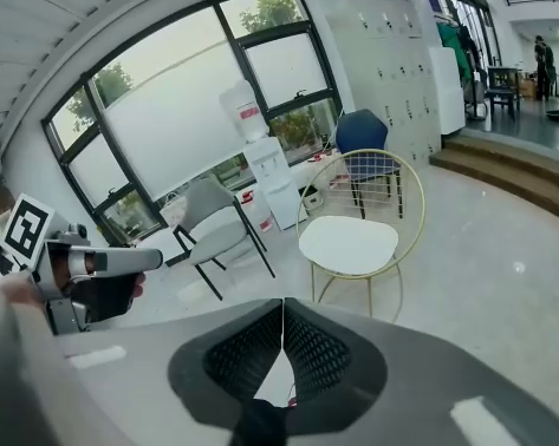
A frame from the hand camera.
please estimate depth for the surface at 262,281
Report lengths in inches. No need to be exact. 52 in, roughly.
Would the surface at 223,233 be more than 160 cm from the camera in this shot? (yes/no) no
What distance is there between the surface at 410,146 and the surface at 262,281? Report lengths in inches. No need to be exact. About 77 in.
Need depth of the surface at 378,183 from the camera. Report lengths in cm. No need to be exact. 170 cm, roughly.
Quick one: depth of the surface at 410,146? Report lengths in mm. Roughly 1513 mm.
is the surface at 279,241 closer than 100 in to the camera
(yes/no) yes
